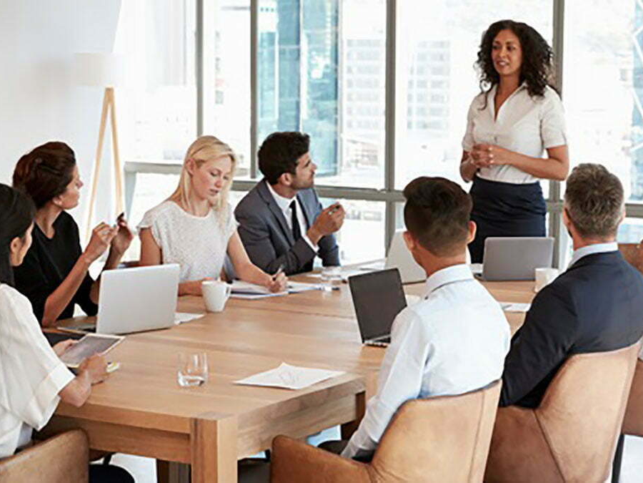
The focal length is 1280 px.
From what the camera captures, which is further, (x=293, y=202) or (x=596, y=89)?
(x=596, y=89)

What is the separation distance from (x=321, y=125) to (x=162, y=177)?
1.59 meters

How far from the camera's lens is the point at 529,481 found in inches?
140

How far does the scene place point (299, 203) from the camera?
19.6 feet

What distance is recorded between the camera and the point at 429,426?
296 centimetres

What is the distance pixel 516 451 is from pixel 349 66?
6.06m

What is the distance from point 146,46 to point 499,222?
496 cm

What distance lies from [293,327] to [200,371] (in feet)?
2.99

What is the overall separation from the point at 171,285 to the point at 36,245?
64 cm

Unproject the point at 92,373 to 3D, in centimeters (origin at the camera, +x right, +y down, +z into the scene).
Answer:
(-59, 34, 332)

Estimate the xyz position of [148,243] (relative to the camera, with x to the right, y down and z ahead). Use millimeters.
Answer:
(-671, 8, 4979)

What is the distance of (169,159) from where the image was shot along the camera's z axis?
1028cm

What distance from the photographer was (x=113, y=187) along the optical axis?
33.4ft

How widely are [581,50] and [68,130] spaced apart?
3.85 metres

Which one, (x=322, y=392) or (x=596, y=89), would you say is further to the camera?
(x=596, y=89)

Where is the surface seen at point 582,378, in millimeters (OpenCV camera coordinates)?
(701, 368, 3447)

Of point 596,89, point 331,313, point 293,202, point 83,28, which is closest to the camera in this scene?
point 331,313

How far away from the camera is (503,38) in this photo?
19.4ft

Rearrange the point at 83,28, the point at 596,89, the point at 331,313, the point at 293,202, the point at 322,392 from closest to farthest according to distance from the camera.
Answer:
the point at 322,392
the point at 331,313
the point at 293,202
the point at 596,89
the point at 83,28

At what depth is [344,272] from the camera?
18.0 ft

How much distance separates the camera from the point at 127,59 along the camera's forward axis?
30.8 feet

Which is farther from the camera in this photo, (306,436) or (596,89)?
(596,89)

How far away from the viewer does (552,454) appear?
3507mm
